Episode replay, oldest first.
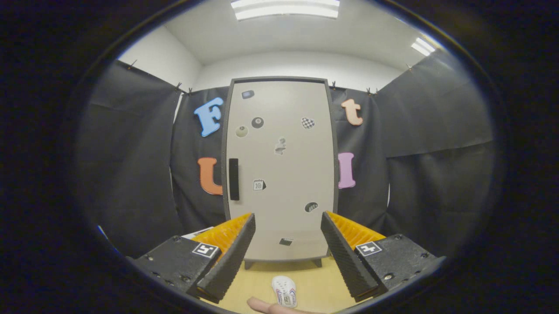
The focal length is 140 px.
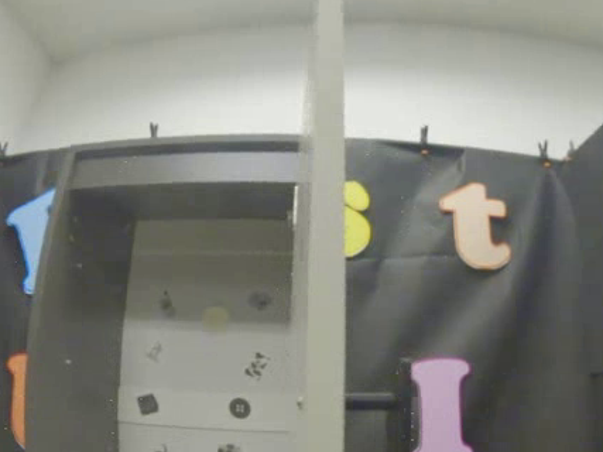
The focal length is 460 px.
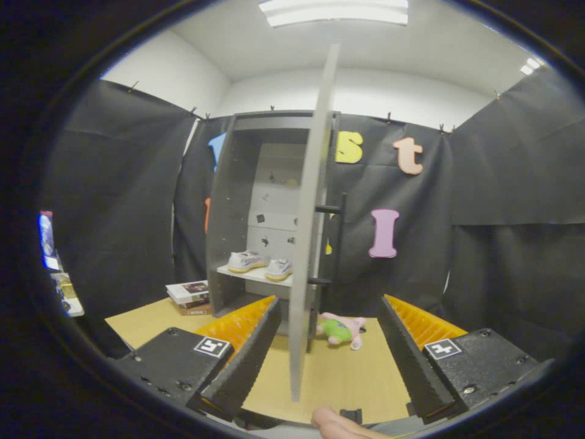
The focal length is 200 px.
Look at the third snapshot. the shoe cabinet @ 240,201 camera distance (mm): 819
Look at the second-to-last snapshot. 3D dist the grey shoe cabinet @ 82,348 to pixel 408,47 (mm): 1689
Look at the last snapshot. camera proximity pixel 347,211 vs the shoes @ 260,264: shoes @ 260,264
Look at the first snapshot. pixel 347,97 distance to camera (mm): 1139
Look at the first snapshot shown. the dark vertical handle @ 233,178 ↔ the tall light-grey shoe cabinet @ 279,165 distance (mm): 152
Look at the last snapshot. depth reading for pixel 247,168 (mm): 832
